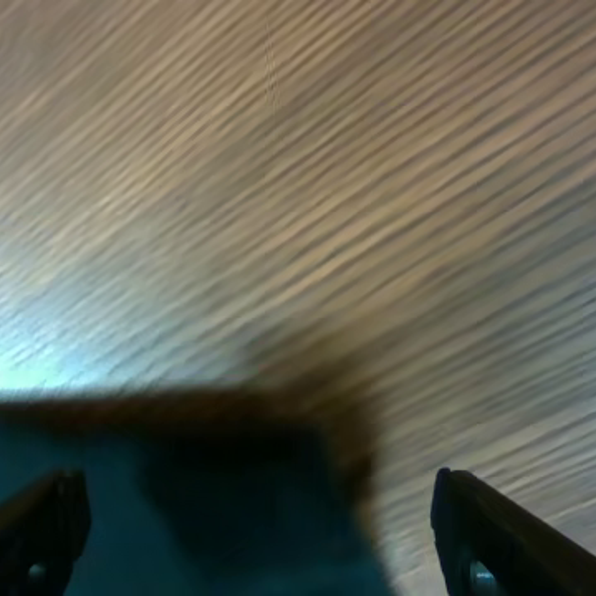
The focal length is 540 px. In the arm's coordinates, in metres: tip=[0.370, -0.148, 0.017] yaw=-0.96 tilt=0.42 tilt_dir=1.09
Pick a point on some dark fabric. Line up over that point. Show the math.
Dark fabric: pixel (222, 520)
Where the gripper would land: (284, 443)
Gap right in the image ≈ -0.015 m
Gap up in the image ≈ -0.020 m
Image right, in the arm's axes = (cos(yaw), sin(yaw)) = (cos(-0.96), sin(-0.96)) = (0.574, -0.819)
Image up, in the arm's axes = (-sin(yaw), cos(yaw)) = (0.819, 0.574)
Move = gap right × image right + gap up × image up = -0.015 × (0.574, -0.819) + (-0.020) × (0.819, 0.574) = (-0.025, 0.001) m
New position = tip + move = (0.370, -0.148) + (-0.025, 0.001) = (0.345, -0.147) m
Length of the move = √((-0.025)² + 0.001²) = 0.025 m
Lined up before the move (within 0.02 m)? 0.025 ≥ 0.02, so no
